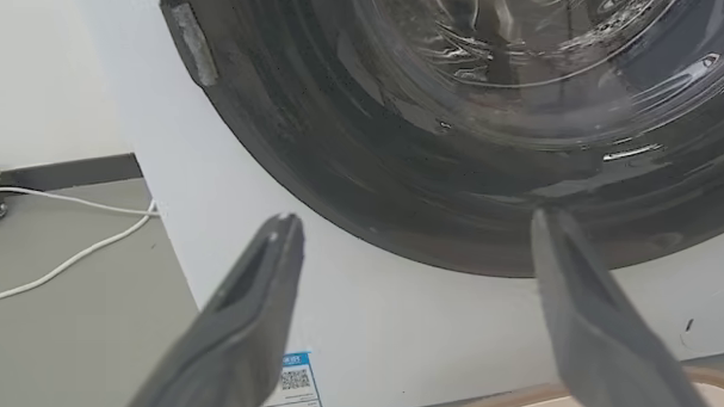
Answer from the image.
<question>In this image, is the spot at (x=432, y=252) over 30 centimetres away from the camera?
A. Yes
B. No</question>
<answer>A</answer>
<question>What's the as-the-crow-flies distance from the spot at (x=631, y=328) to the spot at (x=425, y=215)?
A. 98 centimetres
B. 59 centimetres
C. 21 centimetres
D. 36 centimetres</question>
<answer>D</answer>
<question>Is the spot at (x=153, y=139) located more distant from the camera compared to the spot at (x=631, y=328)?
A. No
B. Yes</question>
<answer>B</answer>
<question>Camera-to-spot at (x=425, y=215) range?
A. 87 centimetres
B. 42 centimetres</question>
<answer>B</answer>
<question>What's the length of the vector from the spot at (x=82, y=94) to the spot at (x=153, y=139)?
A. 133 centimetres
B. 230 centimetres
C. 77 centimetres</question>
<answer>C</answer>
<question>depth check: the spot at (x=160, y=102) beyond the spot at (x=82, y=94)?
A. No
B. Yes</question>
<answer>A</answer>
